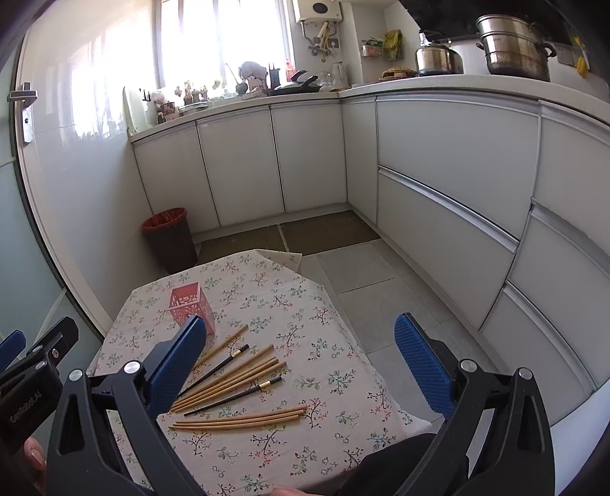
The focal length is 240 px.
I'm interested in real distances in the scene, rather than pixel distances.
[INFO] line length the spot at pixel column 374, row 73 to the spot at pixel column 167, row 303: 1.77 m
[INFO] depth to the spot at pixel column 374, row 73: 1.23 m
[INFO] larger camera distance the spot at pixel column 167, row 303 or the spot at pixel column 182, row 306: the spot at pixel column 167, row 303
